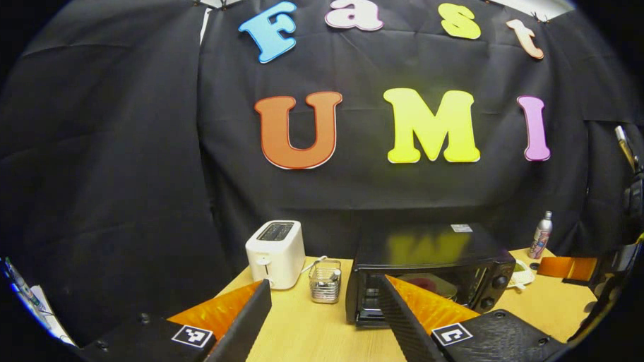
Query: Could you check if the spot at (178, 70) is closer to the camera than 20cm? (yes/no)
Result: no
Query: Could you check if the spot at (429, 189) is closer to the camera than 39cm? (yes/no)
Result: no
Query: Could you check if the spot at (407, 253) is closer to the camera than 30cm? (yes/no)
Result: no
